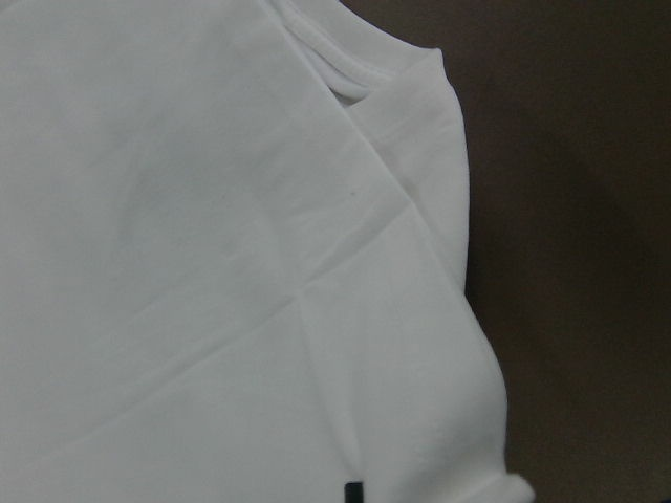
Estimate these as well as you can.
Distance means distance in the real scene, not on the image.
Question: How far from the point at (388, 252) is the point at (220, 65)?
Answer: About 12.7 centimeters, straight-line.

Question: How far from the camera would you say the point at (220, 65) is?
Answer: The camera is 24.5 centimeters from the point at (220, 65).

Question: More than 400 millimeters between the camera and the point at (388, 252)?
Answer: No

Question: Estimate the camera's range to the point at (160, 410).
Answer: Its depth is about 24.1 centimeters.

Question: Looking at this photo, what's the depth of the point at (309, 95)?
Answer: The point at (309, 95) sits about 23.8 centimeters away.

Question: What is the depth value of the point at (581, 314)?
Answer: Roughly 21.4 centimeters from the viewpoint.

